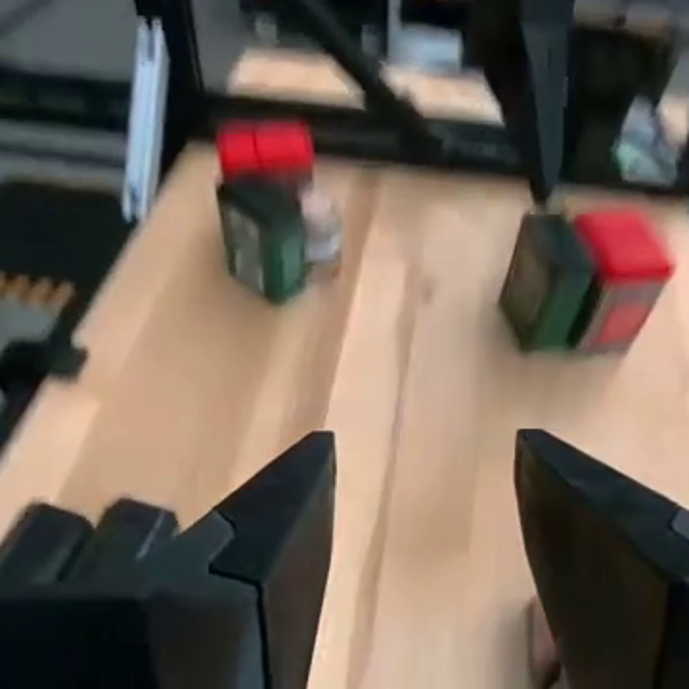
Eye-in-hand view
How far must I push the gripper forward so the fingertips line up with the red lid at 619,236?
Close to 289 mm.
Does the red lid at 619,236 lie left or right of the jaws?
Right, that's it.
